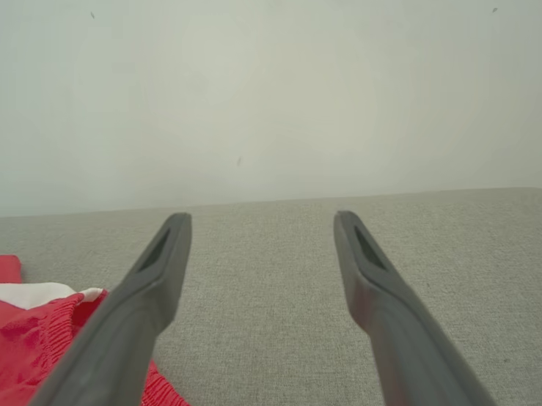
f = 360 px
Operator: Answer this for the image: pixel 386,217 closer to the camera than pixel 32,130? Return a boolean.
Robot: true
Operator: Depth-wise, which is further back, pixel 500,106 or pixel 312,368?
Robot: pixel 500,106
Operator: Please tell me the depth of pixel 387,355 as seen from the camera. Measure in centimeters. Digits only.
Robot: 7.2
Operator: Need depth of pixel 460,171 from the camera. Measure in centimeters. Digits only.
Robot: 56.9
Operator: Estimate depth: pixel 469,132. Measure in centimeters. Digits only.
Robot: 53.7
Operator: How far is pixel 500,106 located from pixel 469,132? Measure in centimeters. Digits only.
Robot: 5.5
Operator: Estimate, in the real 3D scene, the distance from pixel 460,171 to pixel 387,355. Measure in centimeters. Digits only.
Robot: 57.6
